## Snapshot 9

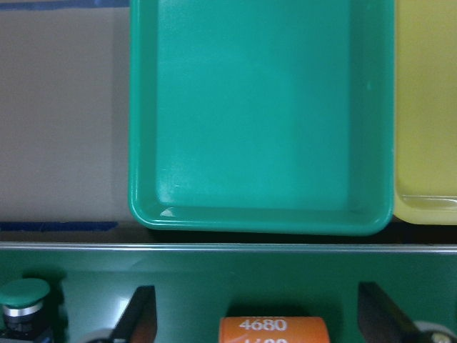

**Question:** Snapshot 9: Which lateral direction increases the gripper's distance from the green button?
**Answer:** Right

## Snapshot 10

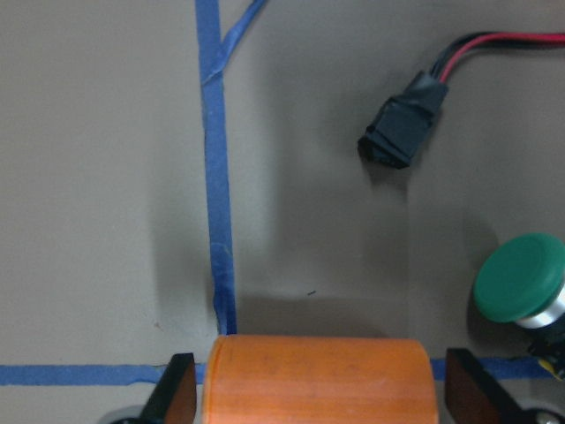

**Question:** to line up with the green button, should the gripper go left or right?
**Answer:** Right

